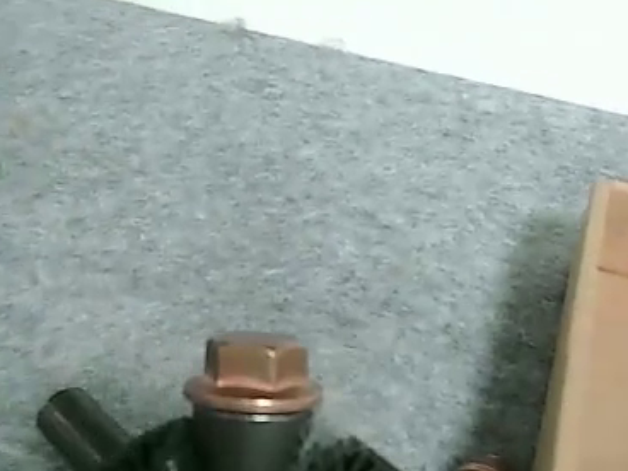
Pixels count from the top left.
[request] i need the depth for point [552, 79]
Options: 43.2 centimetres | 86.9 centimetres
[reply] 43.2 centimetres
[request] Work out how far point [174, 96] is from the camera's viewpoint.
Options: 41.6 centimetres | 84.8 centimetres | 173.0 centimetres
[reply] 41.6 centimetres
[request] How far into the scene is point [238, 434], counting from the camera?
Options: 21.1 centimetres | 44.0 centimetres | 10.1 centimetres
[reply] 10.1 centimetres
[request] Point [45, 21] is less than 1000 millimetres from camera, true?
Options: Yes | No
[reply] Yes
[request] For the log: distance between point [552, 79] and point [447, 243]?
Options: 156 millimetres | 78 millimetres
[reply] 156 millimetres
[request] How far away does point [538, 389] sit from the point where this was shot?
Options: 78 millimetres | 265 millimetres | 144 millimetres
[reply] 265 millimetres
